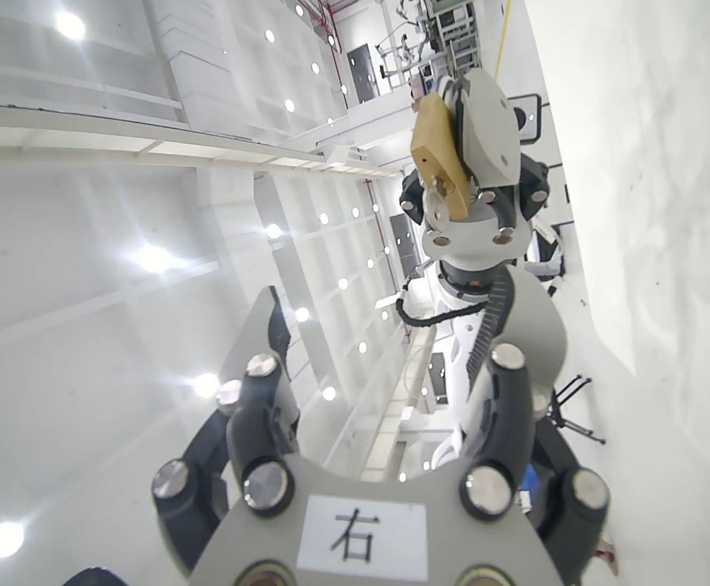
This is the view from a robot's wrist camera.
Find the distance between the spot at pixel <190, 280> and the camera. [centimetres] 363.2 centimetres
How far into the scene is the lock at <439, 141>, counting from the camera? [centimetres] 12.0 centimetres
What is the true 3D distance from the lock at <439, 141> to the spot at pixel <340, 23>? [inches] 312.8 inches
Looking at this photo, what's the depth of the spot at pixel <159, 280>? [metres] 3.379 metres
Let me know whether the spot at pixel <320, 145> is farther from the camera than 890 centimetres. nope
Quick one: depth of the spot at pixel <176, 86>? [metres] 3.635 metres
